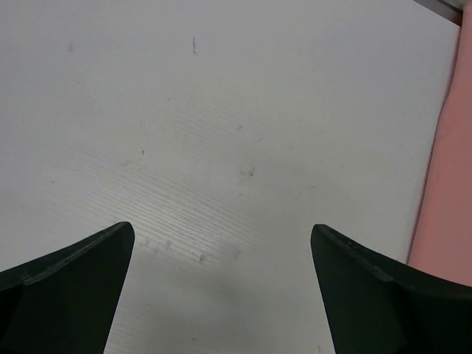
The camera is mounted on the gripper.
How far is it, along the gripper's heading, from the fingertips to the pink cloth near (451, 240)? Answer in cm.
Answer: 7.5cm
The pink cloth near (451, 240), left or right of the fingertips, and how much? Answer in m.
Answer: 0.220m right
